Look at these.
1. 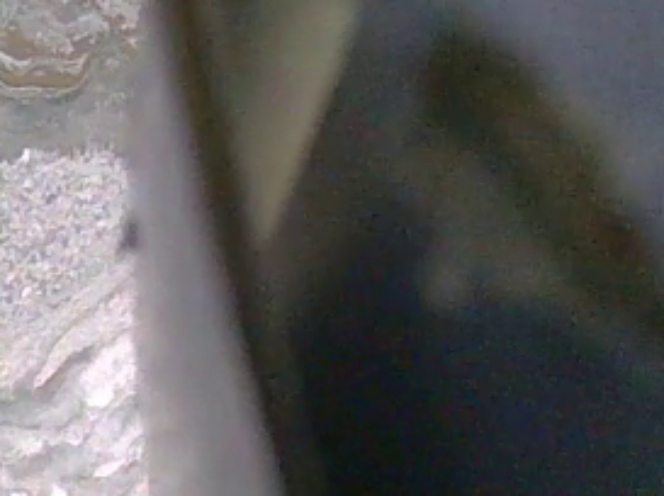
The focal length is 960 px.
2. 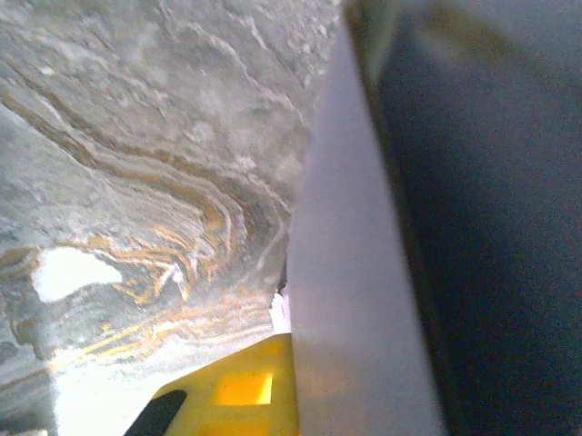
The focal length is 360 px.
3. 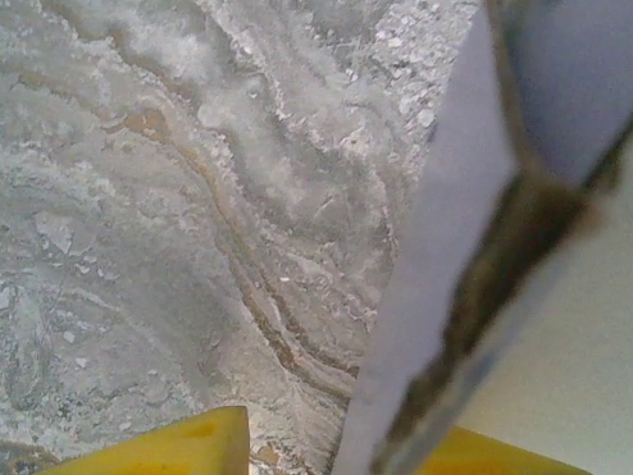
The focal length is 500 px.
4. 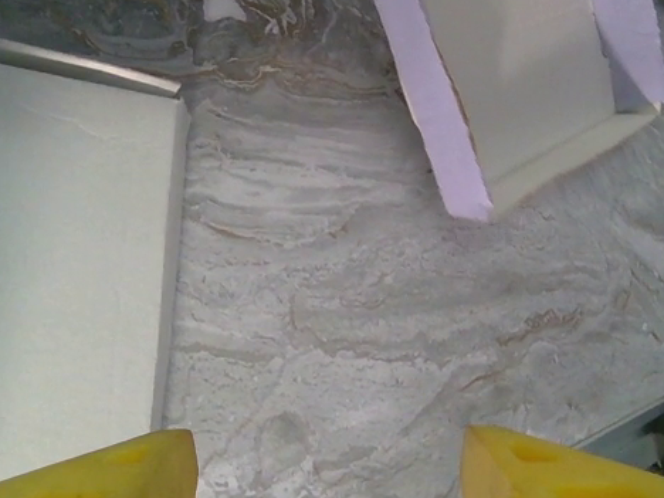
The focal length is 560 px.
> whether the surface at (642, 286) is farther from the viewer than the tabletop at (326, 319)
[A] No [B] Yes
B
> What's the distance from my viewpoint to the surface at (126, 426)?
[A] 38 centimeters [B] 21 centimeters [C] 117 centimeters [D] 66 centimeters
B
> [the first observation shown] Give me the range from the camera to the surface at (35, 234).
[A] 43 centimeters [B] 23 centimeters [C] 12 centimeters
B
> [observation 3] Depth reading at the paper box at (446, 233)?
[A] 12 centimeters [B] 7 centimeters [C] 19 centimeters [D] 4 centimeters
A
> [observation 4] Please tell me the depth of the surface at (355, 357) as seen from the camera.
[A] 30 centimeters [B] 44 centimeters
A
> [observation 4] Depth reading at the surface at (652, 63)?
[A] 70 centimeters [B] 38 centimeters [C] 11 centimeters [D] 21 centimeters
B
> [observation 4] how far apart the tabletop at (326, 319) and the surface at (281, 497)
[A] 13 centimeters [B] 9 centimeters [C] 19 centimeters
B
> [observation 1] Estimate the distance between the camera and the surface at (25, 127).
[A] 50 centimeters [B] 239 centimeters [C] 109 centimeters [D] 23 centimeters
D
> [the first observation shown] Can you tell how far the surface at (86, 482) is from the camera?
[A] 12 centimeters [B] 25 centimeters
B
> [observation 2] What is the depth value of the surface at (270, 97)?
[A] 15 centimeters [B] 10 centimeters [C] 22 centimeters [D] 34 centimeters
B
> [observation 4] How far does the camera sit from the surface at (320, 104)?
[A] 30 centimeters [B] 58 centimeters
A
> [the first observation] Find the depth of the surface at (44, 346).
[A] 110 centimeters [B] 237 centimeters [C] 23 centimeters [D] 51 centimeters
C
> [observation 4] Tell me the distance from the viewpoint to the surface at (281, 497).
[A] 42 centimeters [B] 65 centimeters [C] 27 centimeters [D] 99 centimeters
C
